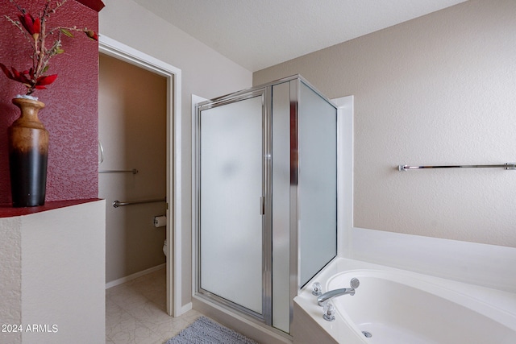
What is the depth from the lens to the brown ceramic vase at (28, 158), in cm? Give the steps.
Opposite edges: (26, 96), (26, 207)
Actual span parallel to the image plane ≈ 40.5 cm
Span in pixels = 207 − 96 = 111 px
Focal length ≈ 220 px
Depth = focal length × actual span / span in pixels = 220 × 40.5 / 111 = 80.3 cm
